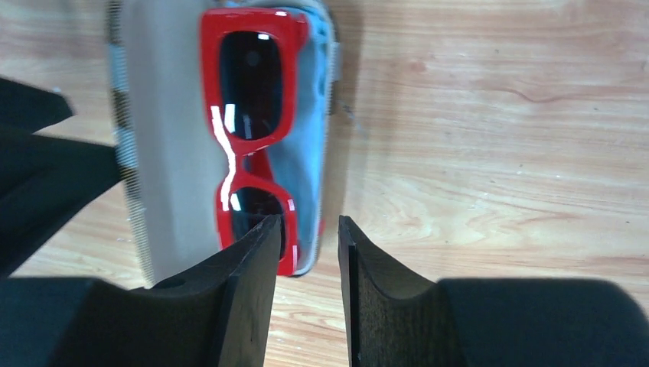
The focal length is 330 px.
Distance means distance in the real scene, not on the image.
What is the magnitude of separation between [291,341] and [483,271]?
0.16 metres

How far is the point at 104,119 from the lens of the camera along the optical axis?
22.4 cm

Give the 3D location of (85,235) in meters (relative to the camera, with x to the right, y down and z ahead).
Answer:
(-0.199, 0.045, 0.274)

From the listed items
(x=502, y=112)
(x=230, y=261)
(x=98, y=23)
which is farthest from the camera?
(x=98, y=23)

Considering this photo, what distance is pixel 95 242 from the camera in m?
0.28

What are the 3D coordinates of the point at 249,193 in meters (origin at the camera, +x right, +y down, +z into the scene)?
(-0.038, 0.006, 0.173)

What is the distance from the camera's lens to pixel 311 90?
160mm

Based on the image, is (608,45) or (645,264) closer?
(608,45)

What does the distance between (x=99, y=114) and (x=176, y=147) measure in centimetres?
11.2

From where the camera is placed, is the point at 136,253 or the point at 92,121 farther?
the point at 136,253

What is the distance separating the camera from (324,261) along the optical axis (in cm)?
22.8

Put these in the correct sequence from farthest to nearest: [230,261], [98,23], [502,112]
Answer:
[98,23] → [502,112] → [230,261]

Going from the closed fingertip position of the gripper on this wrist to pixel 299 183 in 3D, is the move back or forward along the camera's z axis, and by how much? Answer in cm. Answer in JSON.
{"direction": "forward", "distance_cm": 2.7}

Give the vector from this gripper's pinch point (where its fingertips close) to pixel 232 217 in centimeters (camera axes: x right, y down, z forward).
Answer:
(-4.3, 0.0, 3.0)

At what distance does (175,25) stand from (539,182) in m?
0.20

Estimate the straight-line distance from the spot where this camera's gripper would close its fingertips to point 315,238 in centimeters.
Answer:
4.6

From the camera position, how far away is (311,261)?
0.20 metres

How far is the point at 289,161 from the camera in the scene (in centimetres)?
17.1

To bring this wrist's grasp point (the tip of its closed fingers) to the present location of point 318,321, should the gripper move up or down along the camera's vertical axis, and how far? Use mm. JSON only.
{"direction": "down", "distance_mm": 88}

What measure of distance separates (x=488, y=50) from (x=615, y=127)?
0.07m

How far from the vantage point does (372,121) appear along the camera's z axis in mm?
183

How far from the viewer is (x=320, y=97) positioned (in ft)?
0.53

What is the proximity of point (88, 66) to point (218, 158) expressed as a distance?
121 millimetres

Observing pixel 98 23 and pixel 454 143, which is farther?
pixel 98 23

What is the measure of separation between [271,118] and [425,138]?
0.08m

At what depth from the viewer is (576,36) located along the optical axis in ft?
0.48

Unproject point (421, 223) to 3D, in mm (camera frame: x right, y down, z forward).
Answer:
(61, 26, 200)
